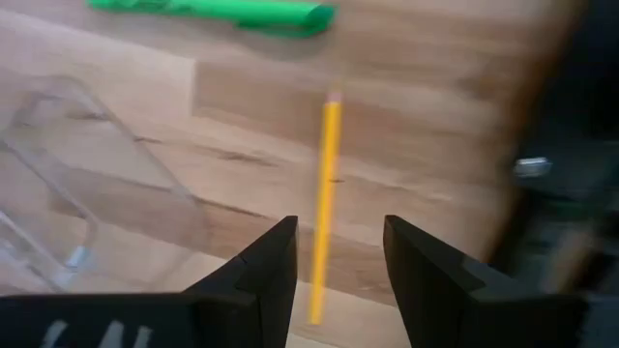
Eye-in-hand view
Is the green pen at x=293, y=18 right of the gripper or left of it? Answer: Left.
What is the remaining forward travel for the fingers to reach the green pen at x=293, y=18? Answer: 85 millimetres.
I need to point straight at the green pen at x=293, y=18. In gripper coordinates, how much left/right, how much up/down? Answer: Left 22 millimetres and up 74 millimetres.
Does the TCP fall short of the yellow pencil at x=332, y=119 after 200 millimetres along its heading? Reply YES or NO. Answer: NO.
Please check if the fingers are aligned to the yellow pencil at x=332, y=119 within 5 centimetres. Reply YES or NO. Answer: YES.
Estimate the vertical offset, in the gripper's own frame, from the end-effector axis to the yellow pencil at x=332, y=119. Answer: Up 21 millimetres.
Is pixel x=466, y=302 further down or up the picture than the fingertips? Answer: Down.
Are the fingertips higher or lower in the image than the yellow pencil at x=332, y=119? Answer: Lower.
